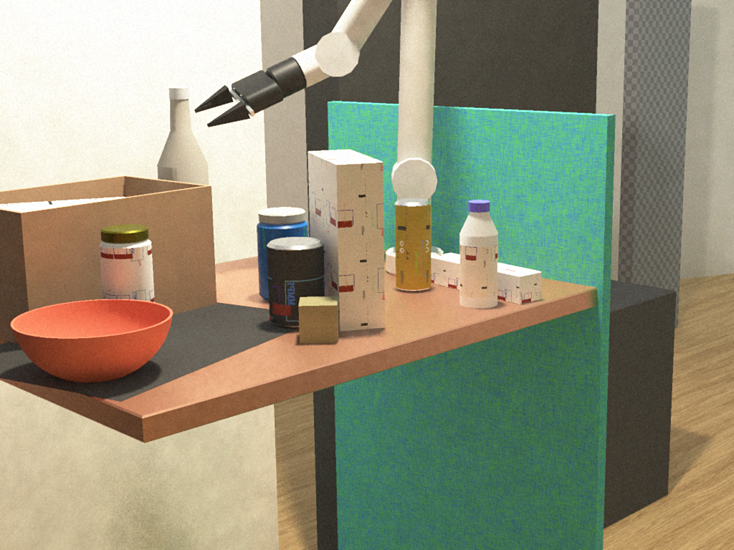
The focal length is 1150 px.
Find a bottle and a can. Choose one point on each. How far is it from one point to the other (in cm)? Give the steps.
Bottle: pixel (479, 258), depth ~ 157.1 cm
Can: pixel (413, 245), depth ~ 166.8 cm
Gap in the image plane ~ 8.9 cm
Depth gap = 166.8 - 157.1 = 9.7 cm
Distance = sqrt(gap in the image plane**2 + depth gap**2) = sqrt(8.9**2 + 9.7**2) = 13.2 cm
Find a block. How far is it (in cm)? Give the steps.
Position in the image: (318, 319)
Edges: (318, 296), (318, 342)
Size in the image = 342 - 296 = 46 px
True size ~ 5.9 cm
Distance from the camera = focal length * true size / size in the image = 1150 * 5.9 / 46 = 147.5 cm
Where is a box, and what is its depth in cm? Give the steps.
Position in the image: (350, 233)
Edges: (345, 149), (349, 330)
Size in the image = sqrt((349 - 345)**2 + (330 - 149)**2) = 181 px
True size ~ 24.7 cm
Distance from the camera = focal length * true size / size in the image = 1150 * 24.7 / 181 = 156.9 cm
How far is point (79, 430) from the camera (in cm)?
203.9
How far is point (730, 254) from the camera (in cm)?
582.9
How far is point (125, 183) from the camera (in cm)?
172.6
